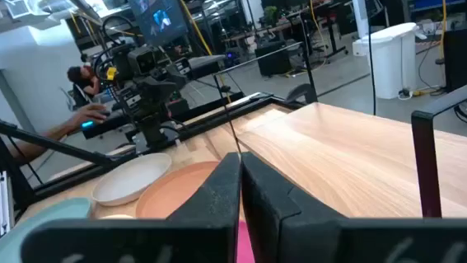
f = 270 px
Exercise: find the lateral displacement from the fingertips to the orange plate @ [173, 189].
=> Left by 3.8 inches.
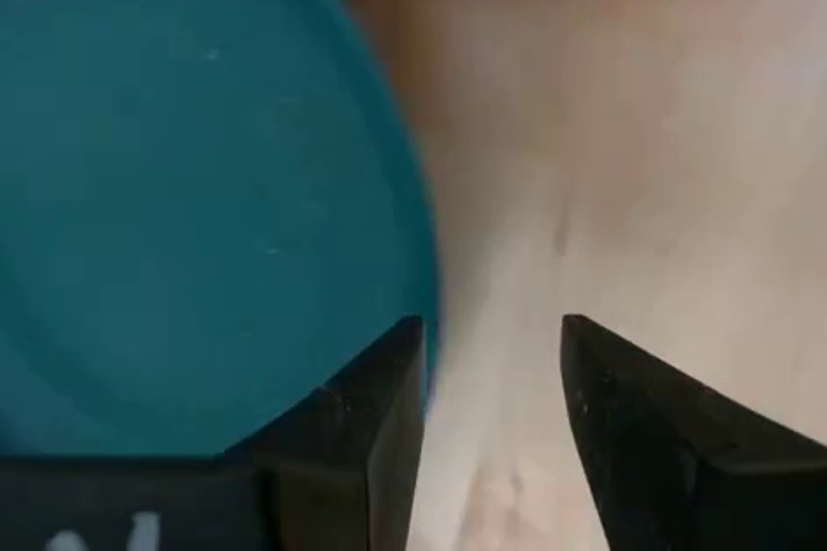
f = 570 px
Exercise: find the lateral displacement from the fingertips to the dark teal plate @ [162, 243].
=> Left by 3.2 inches.
